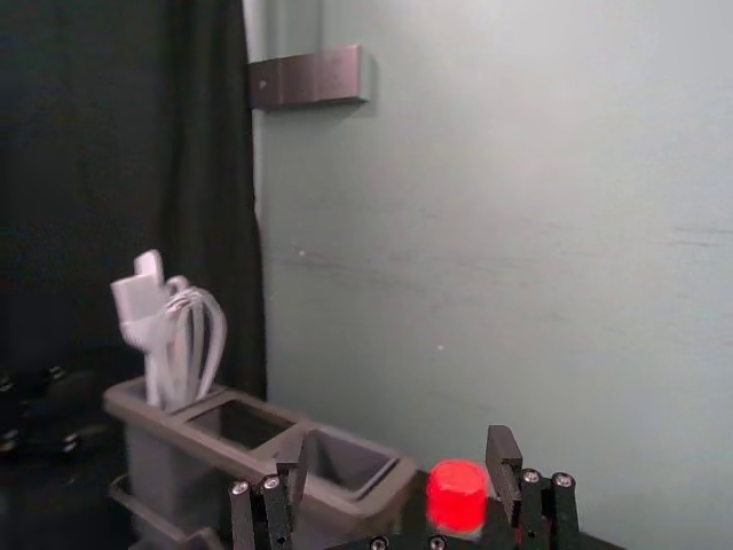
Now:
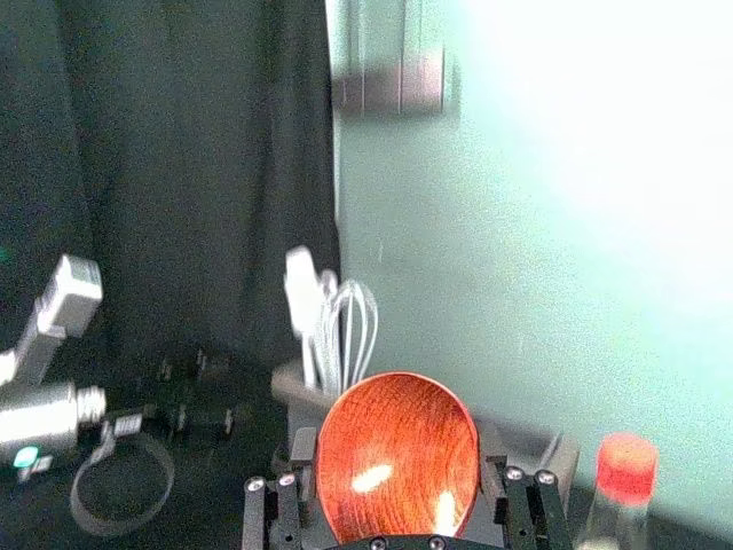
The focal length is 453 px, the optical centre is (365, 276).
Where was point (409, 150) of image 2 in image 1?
[328, 145]
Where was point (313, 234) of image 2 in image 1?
[230, 231]
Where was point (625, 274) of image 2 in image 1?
[538, 271]
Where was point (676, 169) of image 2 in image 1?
[582, 164]
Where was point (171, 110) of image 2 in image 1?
[62, 99]
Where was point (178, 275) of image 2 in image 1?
[79, 278]
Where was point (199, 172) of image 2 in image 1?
[100, 167]
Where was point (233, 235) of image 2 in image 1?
[142, 234]
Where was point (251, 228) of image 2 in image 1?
[163, 227]
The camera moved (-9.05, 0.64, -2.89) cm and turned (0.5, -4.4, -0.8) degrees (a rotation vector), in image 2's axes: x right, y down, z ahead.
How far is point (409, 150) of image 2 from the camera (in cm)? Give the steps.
Same point in image 1: (328, 145)
Lens distortion: small
With the camera's turn undone = (328, 145) rotated by (-0.5, 4.4, 0.8) degrees = (365, 149)
Disparity in x = 365 - 409 = -44 px
Pixels from centre = 365 - 365 = 0 px
Depth = (focal length * move right - pixels from centre * move ahead) / disparity = (453 * (-9.05) - 0 * (-2.89)) / (-44) = (-4099.65 - 0) / (-44) = -4099.65 / (-44) = 93.2 cm
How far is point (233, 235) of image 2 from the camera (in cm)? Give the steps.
Same point in image 1: (142, 234)
Lens distortion: small
With the camera's turn undone = (142, 234) rotated by (-0.5, 4.4, 0.8) degrees = (184, 237)
Disparity in x = 184 - 233 = -49 px
Pixels from centre = 184 - 365 = -181 px
Depth = (focal length * move right - pixels from centre * move ahead) / disparity = (453 * (-9.05) - (-181) * (-2.89)) / (-49) = (-4099.65 - 523.09) / (-49) = -4622.74 / (-49) = 94.3 cm
